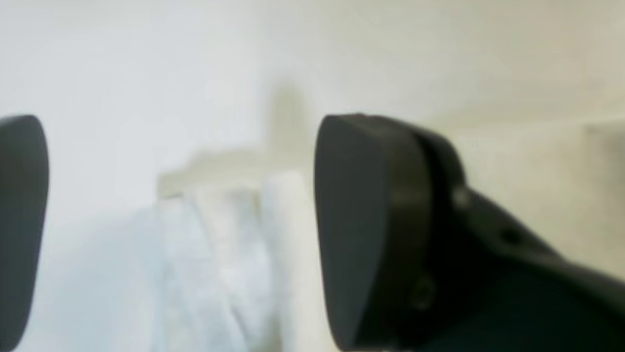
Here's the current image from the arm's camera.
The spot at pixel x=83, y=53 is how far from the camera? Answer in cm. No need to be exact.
~18 centimeters
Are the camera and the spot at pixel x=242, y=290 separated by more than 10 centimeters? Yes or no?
Yes
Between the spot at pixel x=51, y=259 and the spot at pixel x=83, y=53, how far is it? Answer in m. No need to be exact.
~0.07 meters
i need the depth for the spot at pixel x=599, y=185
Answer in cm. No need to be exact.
~18 centimeters
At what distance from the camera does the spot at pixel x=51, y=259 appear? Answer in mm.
~185 millimeters
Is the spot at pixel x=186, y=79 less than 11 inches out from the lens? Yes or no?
Yes
